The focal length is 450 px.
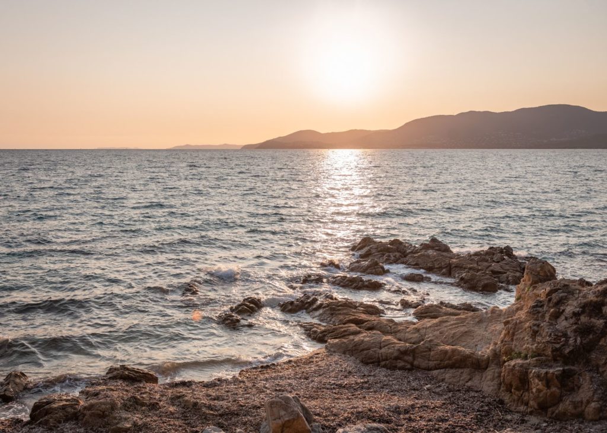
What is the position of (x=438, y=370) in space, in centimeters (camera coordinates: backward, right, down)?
(-1400, 420, 478)

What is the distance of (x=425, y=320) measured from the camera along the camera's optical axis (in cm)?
1719

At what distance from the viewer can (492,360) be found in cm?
1326

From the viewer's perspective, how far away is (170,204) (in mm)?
54312

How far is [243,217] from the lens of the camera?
4741 cm

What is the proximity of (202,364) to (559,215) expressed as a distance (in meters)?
45.9

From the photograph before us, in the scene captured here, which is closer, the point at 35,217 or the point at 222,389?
the point at 222,389

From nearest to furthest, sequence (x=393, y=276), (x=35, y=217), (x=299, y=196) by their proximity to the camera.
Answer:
(x=393, y=276) → (x=35, y=217) → (x=299, y=196)

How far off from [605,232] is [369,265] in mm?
26197

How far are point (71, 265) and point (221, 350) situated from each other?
1498 centimetres

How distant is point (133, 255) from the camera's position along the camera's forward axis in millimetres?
30719

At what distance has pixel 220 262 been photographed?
29984mm

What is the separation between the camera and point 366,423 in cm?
1059

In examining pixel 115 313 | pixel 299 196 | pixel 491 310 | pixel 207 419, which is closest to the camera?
pixel 207 419

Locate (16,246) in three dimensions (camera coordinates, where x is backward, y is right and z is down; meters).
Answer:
(-31.36, -19.95, 2.10)

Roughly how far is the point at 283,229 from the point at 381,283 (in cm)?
1732

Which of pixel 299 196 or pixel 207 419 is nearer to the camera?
pixel 207 419

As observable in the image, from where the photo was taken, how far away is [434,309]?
2041cm

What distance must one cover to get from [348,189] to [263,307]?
56840 millimetres

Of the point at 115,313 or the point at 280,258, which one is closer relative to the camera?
the point at 115,313

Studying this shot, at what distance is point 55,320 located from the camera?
19797mm

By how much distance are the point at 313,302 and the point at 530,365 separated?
39.2 ft

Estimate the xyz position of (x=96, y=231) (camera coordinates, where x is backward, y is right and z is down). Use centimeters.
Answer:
(-3772, -1726, 124)
